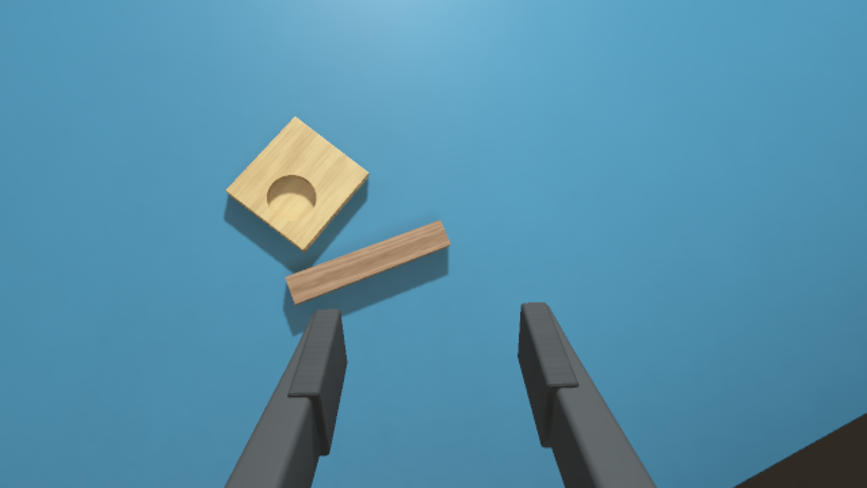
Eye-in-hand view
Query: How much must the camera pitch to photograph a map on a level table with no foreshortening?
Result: 15°
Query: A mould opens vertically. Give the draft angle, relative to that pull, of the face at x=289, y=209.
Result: 90°
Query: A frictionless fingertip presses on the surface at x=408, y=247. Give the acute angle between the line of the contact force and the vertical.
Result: 0°
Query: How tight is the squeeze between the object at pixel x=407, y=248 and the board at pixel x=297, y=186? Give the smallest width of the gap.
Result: 0.014m
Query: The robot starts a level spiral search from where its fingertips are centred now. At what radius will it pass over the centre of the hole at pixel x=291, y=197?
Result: 0.129m
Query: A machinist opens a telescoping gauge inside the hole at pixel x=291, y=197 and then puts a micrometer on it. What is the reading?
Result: 0.036m
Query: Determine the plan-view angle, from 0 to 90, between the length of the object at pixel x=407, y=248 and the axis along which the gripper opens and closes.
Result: 21°
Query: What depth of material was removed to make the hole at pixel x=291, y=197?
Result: 0.006m
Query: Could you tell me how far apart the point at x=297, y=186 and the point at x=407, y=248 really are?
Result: 0.096m
